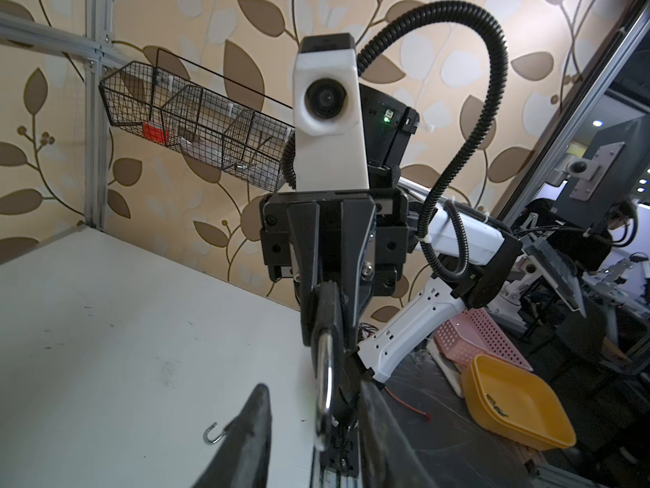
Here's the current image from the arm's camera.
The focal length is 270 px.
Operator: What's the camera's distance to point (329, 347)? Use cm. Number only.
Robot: 9.4
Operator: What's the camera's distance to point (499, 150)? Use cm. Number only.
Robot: 64.9
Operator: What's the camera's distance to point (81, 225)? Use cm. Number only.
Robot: 72.7
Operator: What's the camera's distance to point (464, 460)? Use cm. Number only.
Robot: 58.5
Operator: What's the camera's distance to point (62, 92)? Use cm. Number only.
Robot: 57.2
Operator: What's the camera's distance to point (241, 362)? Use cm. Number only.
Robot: 57.0
